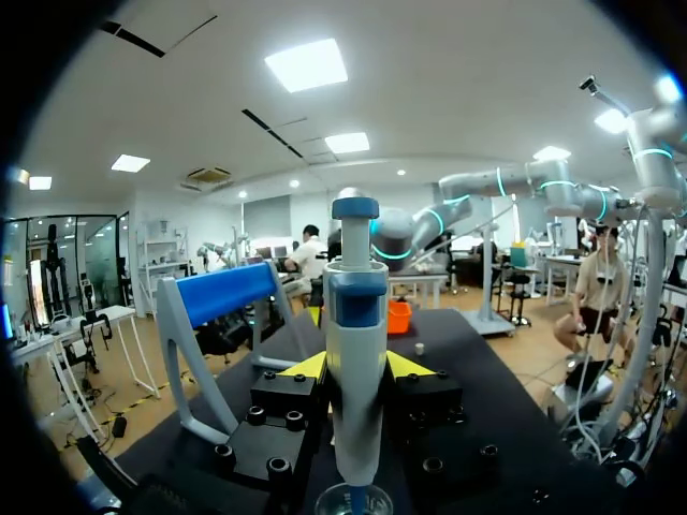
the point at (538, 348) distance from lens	1628 mm
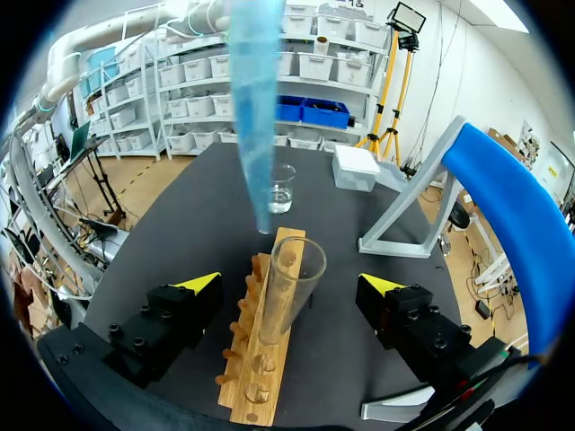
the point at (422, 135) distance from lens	1854 mm
